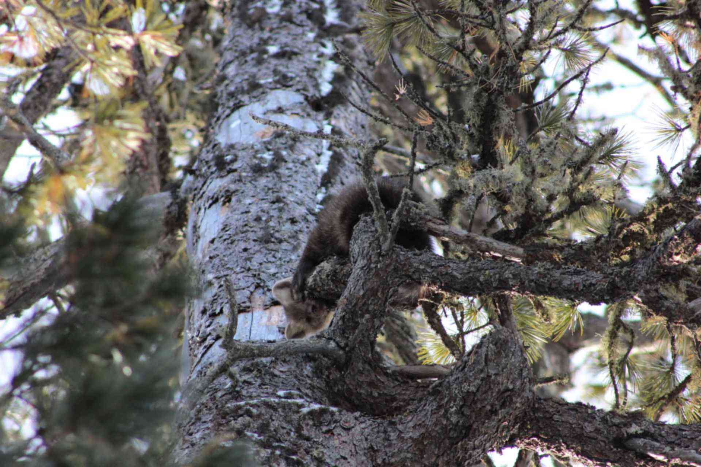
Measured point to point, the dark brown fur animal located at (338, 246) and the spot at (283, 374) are 1.1 feet apart.
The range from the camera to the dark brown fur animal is 4.5 feet.
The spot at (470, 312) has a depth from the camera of 4.1 feet.
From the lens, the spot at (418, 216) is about 3.6 feet away.
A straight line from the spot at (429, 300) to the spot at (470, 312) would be 0.3 feet long.
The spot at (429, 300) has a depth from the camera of 3.9 feet.
